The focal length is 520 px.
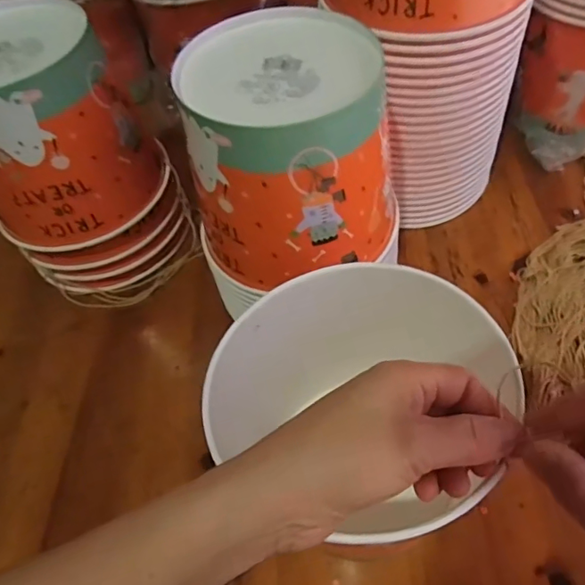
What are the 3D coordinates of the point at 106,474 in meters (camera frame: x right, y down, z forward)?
(-0.144, 0.144, 0.407)

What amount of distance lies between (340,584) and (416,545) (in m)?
0.058

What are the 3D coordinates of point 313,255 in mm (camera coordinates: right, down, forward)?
(16, -25, 364)

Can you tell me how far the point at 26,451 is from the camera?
426mm

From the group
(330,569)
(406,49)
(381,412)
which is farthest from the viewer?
(406,49)

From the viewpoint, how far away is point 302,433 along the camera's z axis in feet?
0.673

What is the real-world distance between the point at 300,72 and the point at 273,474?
25.7cm

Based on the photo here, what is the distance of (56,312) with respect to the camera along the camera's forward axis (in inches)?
20.00

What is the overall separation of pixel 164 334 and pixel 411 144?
0.272m

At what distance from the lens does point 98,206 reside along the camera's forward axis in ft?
1.468

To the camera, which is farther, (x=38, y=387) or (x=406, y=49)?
(x=38, y=387)

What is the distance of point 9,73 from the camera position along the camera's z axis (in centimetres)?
40.0

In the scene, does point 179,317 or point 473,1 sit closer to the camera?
point 473,1

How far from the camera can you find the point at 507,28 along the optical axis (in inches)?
15.32

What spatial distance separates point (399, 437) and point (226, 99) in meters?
0.231

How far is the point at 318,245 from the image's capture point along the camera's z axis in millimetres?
359

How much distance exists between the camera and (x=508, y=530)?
33.6 cm

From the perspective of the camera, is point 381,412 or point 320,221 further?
point 320,221

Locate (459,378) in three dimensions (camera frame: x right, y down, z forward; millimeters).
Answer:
(81, 42, 241)

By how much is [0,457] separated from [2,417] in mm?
36

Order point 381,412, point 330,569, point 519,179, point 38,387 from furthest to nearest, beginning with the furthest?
point 519,179 > point 38,387 > point 330,569 > point 381,412

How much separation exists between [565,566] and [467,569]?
62 millimetres

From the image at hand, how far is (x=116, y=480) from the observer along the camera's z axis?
0.404 metres
